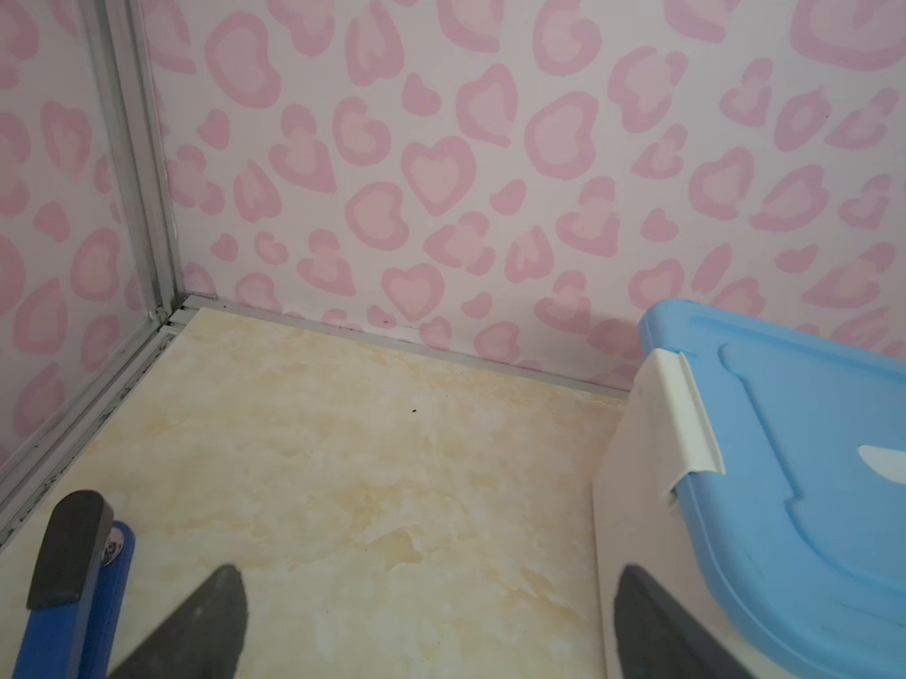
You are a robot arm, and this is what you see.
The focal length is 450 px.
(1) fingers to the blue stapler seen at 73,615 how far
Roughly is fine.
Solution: The blue stapler seen at 73,615 is 26 cm away.
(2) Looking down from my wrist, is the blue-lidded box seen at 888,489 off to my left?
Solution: No
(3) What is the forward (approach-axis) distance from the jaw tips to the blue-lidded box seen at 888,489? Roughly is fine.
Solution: 12 cm more.
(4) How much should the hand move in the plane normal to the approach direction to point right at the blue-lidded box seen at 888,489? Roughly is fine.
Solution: You'd move 25 cm right and 9 cm down.
